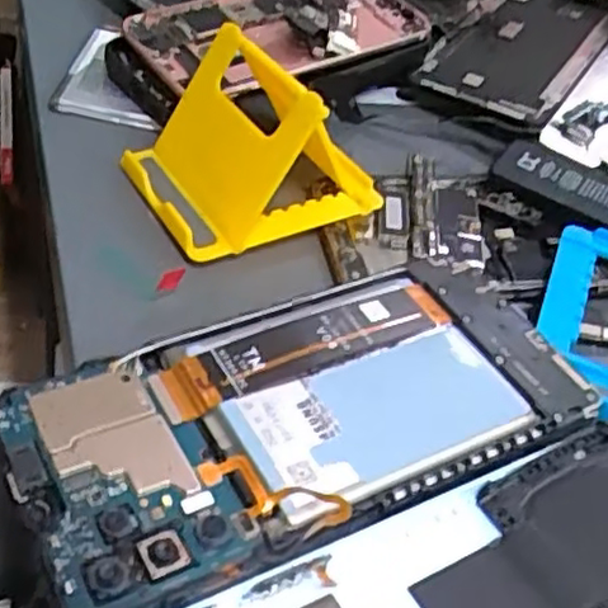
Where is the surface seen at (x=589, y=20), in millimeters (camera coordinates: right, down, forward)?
(144, -143, 427)

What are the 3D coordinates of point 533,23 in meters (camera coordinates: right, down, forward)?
(0.115, -0.141, 0.422)

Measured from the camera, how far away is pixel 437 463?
22.0 cm

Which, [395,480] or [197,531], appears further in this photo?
[395,480]

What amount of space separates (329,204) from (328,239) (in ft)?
0.049

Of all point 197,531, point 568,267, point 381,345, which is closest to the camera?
point 197,531

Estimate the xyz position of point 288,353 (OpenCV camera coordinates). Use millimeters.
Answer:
(-4, 14, 233)

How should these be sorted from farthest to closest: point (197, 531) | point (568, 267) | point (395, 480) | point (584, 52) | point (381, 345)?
1. point (584, 52)
2. point (568, 267)
3. point (381, 345)
4. point (395, 480)
5. point (197, 531)

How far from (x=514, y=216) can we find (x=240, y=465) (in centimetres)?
17.8

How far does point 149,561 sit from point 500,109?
266 mm

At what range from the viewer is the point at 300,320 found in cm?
24.3

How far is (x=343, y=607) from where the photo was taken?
193 mm

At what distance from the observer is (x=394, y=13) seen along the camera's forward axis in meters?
0.393

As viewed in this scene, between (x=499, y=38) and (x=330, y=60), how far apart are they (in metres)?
0.101

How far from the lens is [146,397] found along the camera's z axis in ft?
0.713

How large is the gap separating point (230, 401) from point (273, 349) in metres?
0.023

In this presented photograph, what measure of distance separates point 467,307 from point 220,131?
0.111m

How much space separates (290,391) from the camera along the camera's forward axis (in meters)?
0.225

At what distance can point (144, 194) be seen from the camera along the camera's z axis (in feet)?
1.013

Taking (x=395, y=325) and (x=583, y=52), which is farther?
(x=583, y=52)

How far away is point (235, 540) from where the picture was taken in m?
0.193

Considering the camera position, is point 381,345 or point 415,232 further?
point 415,232

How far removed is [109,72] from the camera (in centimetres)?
35.5
